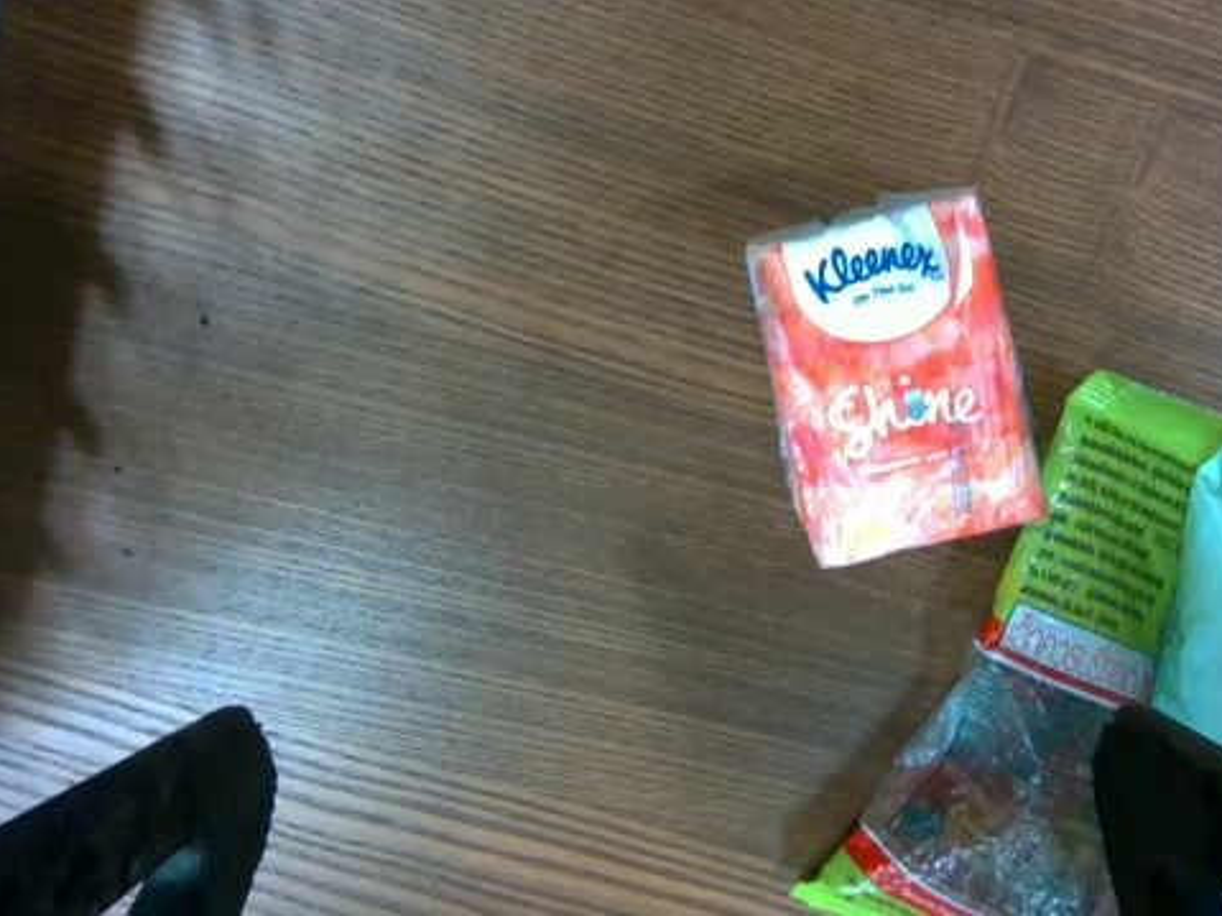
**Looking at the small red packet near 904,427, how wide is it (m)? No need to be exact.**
0.05 m

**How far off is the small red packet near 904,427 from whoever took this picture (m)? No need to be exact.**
0.18 m

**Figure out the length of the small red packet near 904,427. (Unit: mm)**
74 mm

